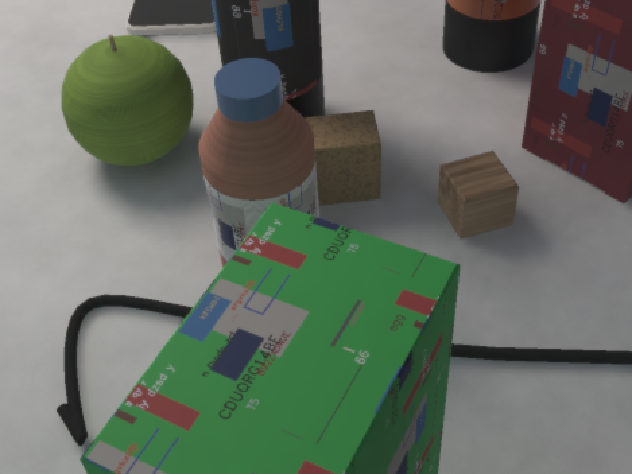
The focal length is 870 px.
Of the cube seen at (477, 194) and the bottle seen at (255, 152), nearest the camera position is the bottle.
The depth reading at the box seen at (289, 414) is 21.6cm.
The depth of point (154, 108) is 49.1cm.
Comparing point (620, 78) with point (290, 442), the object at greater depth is point (620, 78).
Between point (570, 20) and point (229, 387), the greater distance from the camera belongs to point (570, 20).
